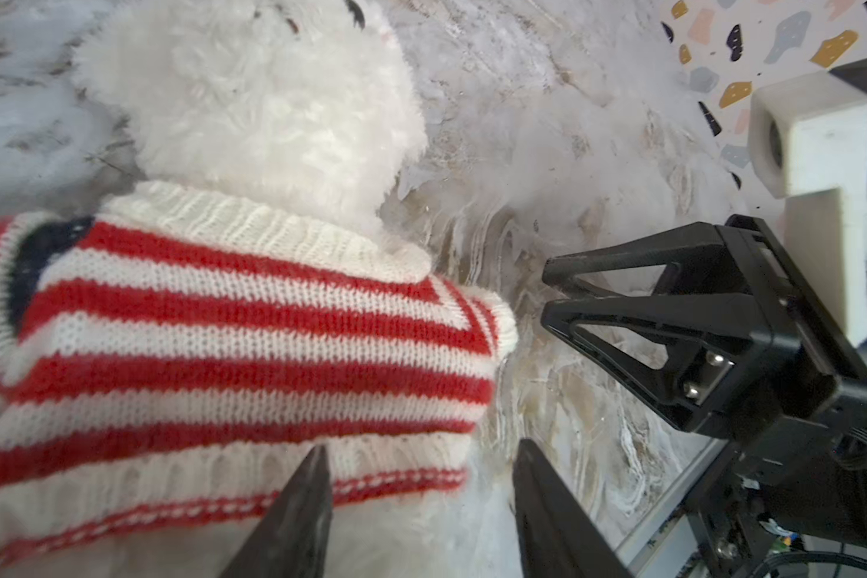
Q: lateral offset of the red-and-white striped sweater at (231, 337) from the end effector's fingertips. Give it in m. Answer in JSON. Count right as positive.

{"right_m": -0.052}

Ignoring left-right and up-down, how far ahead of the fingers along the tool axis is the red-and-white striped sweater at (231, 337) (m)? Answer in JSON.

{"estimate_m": 0.027}

